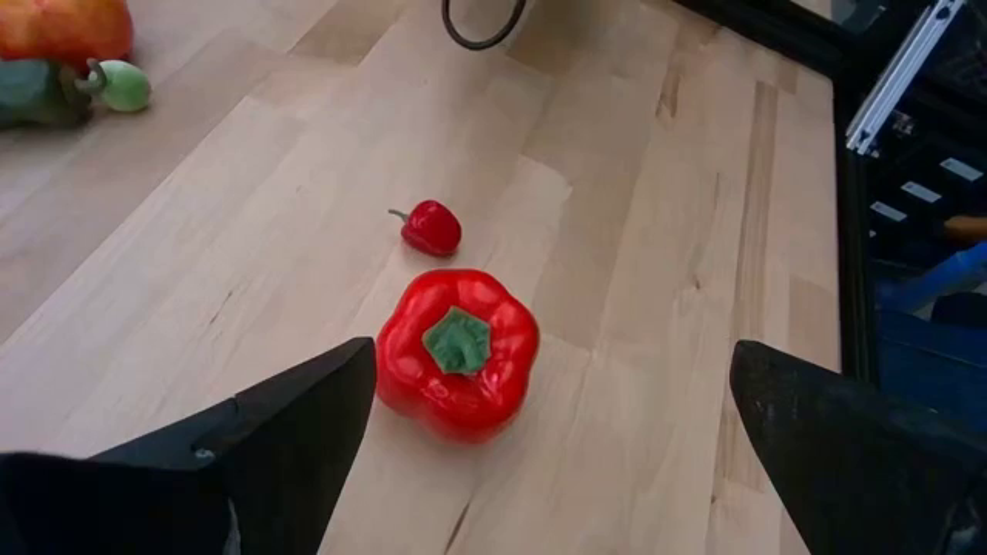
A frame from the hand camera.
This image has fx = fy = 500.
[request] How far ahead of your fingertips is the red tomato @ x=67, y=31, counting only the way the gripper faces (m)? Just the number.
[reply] 0.214
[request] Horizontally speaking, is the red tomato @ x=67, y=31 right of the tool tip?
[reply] nope
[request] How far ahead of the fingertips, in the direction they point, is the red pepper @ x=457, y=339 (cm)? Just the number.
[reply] 9.6
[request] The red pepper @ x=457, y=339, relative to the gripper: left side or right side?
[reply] left
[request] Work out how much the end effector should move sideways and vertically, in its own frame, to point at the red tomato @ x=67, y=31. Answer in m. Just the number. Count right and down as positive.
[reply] (-0.254, -0.094)
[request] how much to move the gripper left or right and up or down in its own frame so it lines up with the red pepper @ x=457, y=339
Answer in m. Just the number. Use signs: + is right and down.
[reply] (-0.028, 0.040)
